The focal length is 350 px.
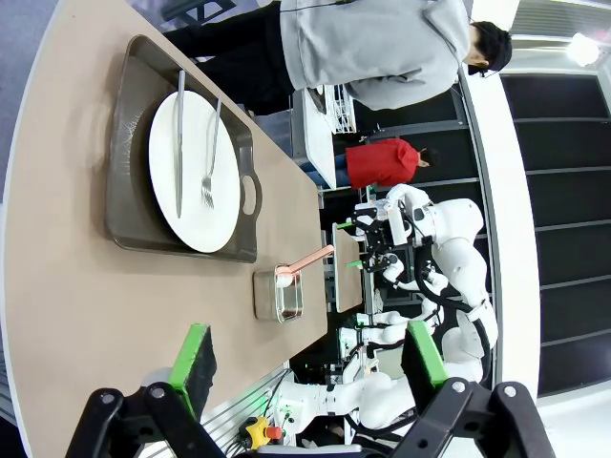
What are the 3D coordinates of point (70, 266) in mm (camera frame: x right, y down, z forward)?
(-237, 33, 295)

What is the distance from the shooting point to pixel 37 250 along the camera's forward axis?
10.10 inches

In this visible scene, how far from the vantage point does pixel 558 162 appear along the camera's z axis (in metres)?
3.579

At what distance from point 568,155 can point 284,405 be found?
4.589 m

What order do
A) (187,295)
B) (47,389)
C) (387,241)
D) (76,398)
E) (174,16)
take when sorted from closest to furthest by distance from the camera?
(47,389), (76,398), (187,295), (387,241), (174,16)

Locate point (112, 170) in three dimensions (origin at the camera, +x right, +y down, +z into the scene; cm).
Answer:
(-21.8, -7.3, 34.9)

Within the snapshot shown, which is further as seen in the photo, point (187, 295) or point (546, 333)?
point (546, 333)

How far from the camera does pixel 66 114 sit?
0.293m

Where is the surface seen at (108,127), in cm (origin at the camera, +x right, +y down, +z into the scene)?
(-23.6, -12.8, 35.8)

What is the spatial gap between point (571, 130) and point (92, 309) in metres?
5.191

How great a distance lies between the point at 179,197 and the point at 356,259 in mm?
2555

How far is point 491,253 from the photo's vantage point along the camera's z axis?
3.963 metres

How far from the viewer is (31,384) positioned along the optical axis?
0.730ft

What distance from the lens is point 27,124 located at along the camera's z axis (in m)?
0.244

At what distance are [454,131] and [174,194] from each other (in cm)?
460.9

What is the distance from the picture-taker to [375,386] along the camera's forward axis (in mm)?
1028

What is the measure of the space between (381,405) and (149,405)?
1.029m

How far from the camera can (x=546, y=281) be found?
3567mm

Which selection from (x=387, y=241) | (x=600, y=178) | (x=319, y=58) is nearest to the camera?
(x=387, y=241)

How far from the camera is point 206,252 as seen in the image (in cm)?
51.9

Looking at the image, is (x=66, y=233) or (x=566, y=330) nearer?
(x=66, y=233)

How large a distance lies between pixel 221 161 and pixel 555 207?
4.475 metres

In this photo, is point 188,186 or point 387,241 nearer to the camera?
point 188,186
